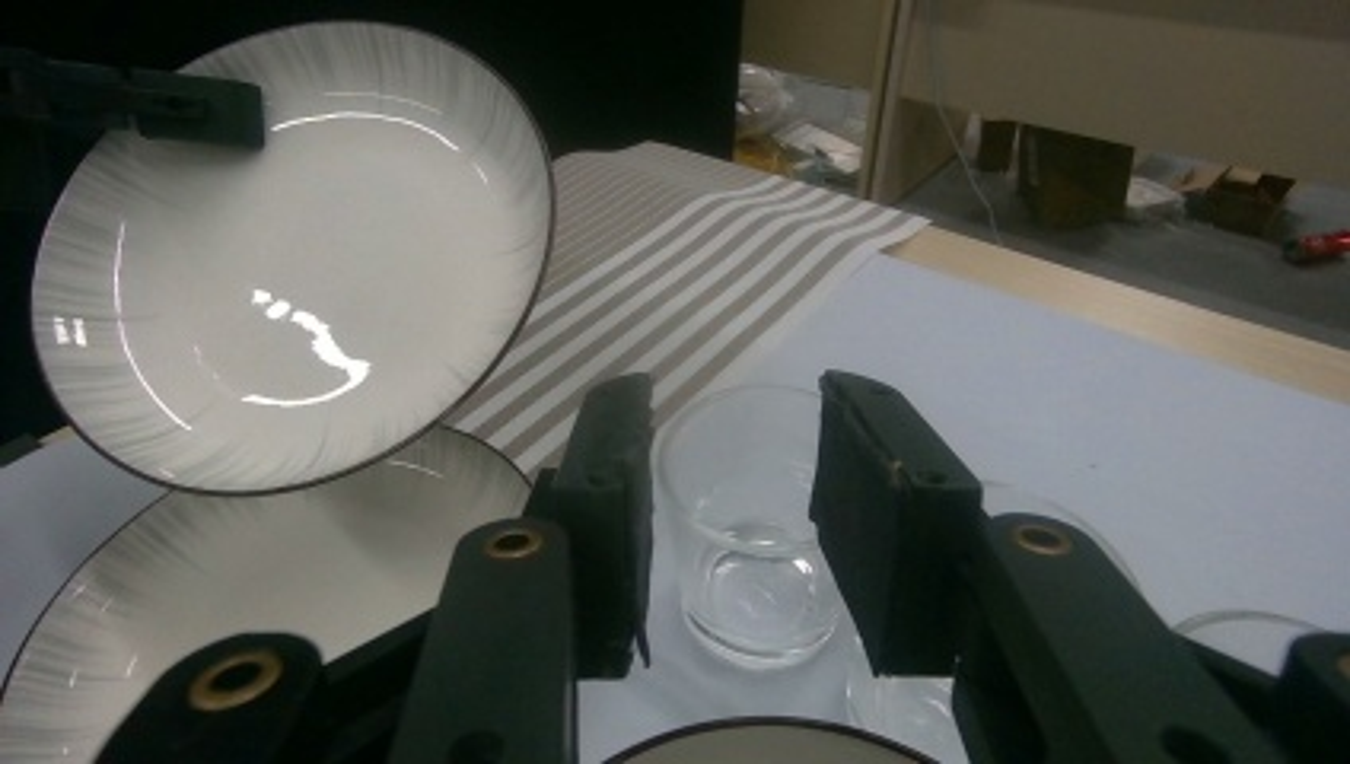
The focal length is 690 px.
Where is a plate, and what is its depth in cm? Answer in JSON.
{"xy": [284, 288], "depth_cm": 26.3}
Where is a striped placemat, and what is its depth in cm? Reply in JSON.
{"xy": [705, 246], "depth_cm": 49.7}
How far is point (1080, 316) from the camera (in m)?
0.448
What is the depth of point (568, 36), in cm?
108.4
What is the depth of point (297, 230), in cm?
26.9
